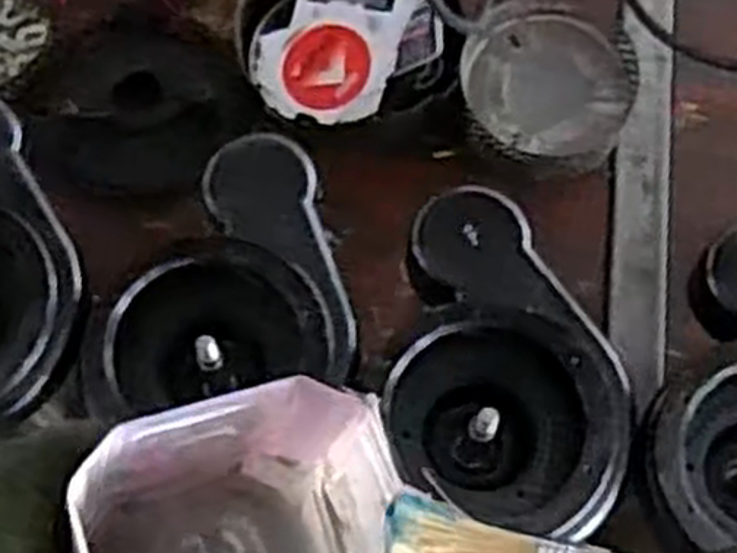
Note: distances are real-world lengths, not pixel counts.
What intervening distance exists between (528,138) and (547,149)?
1.4 cm

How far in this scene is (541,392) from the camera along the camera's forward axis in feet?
1.670

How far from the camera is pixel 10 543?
0.342m

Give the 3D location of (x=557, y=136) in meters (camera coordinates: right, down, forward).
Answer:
(0.117, -0.086, 0.715)

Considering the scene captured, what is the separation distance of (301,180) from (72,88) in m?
0.267

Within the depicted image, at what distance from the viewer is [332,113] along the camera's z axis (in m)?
0.720

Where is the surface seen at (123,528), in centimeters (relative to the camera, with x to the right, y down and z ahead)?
(-8.7, 8.9, 39.7)

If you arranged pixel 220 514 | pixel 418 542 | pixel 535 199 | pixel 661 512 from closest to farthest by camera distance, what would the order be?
pixel 418 542
pixel 220 514
pixel 661 512
pixel 535 199

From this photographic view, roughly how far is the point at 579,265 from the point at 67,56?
14.00 inches

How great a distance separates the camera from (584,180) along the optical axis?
2.354 feet

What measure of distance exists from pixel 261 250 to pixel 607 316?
26.2 centimetres

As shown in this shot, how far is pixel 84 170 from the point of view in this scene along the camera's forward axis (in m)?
0.728

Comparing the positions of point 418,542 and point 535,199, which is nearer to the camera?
point 418,542

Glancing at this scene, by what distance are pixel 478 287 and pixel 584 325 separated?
1.94 inches

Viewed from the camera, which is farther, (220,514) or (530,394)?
(530,394)

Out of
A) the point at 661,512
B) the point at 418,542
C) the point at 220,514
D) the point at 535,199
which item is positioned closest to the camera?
the point at 418,542

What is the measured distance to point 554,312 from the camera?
512 millimetres

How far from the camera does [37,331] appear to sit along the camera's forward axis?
503 mm

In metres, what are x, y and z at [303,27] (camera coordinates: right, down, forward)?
(-0.042, -0.161, 0.741)

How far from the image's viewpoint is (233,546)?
1.329ft

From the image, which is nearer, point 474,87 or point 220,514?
point 220,514

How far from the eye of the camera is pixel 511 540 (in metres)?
0.321

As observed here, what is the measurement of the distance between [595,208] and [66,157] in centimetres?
33.7
